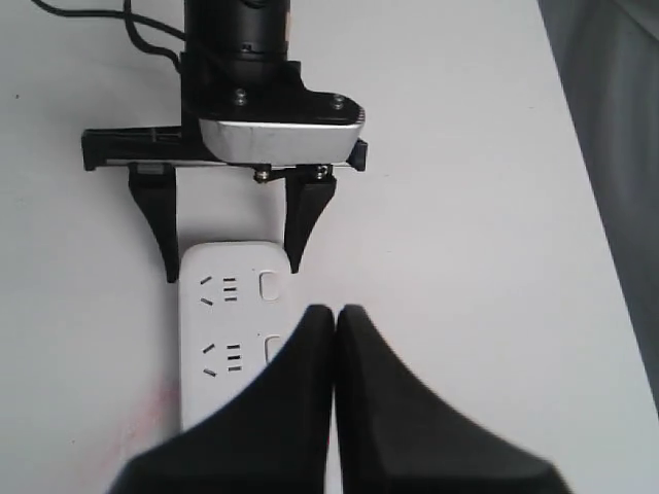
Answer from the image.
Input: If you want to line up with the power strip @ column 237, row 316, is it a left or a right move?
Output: Left.
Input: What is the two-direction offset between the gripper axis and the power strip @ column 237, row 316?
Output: 57 mm to the left; 92 mm down.
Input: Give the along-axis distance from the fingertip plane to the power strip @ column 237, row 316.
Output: 181 mm.
